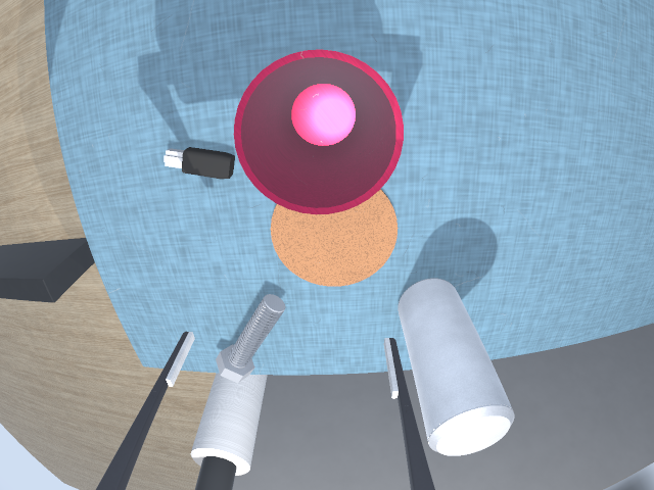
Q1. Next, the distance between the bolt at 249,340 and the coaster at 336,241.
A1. Approximately 0.111 meters

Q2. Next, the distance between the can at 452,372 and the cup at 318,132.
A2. Approximately 0.170 meters

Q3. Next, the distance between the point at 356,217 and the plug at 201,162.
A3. Approximately 0.114 meters

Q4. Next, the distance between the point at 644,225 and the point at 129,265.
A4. Approximately 0.508 meters

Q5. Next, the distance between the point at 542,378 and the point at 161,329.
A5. Approximately 0.805 meters

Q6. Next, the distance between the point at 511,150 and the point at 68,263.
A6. Approximately 1.362 meters

